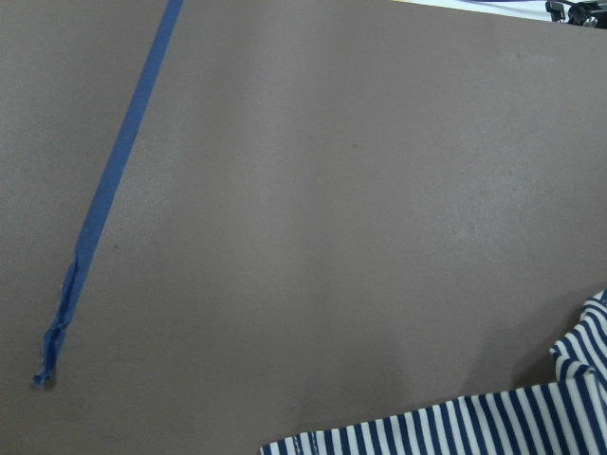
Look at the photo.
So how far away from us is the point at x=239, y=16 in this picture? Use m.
0.275

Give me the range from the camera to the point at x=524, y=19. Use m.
0.284

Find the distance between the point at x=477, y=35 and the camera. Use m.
0.276

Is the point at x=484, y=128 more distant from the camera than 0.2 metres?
Yes.

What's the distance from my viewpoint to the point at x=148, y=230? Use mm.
214

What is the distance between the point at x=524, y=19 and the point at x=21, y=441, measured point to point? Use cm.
35.5

